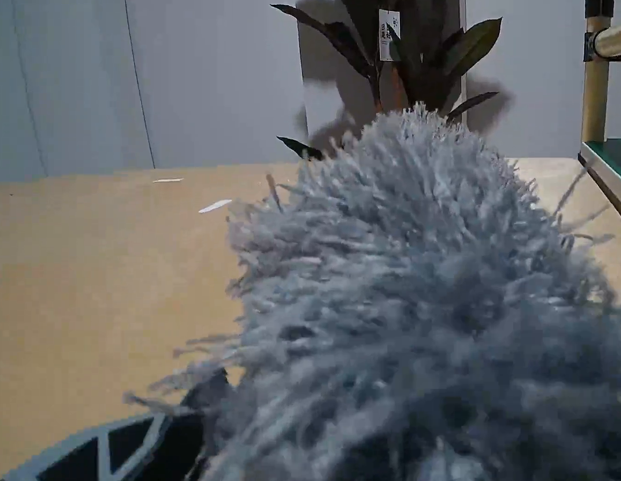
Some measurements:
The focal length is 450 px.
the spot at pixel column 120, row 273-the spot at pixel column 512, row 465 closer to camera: the spot at pixel column 512, row 465
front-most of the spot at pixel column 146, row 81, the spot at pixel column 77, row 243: the spot at pixel column 77, row 243
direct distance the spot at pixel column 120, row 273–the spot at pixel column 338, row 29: 1191 mm
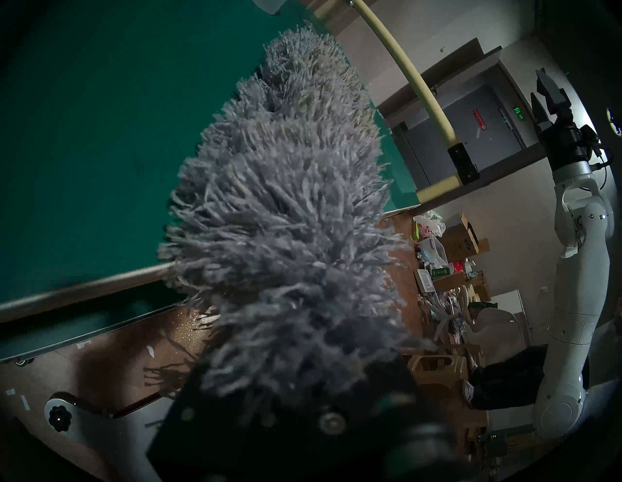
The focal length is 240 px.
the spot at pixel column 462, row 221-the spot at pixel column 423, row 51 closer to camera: the spot at pixel column 423, row 51
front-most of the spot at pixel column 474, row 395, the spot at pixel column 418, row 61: the spot at pixel column 474, row 395
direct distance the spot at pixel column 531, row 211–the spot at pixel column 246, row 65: 4017 mm
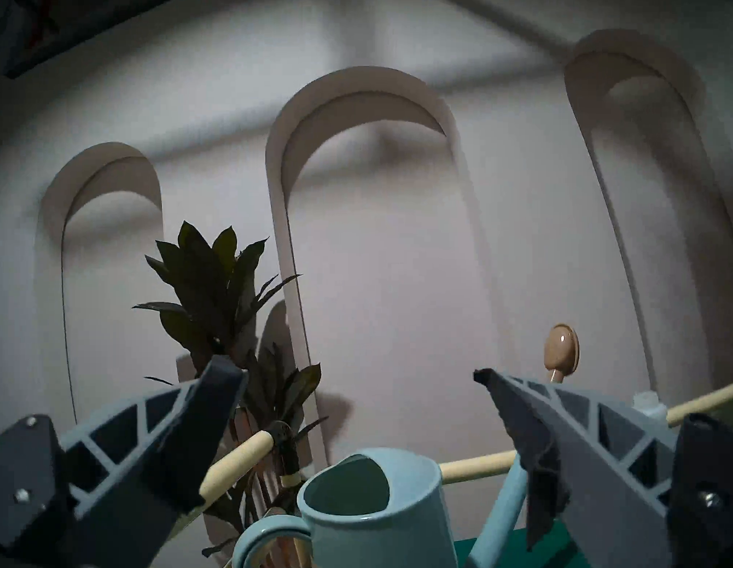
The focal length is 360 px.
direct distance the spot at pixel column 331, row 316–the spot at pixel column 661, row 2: 2340 mm
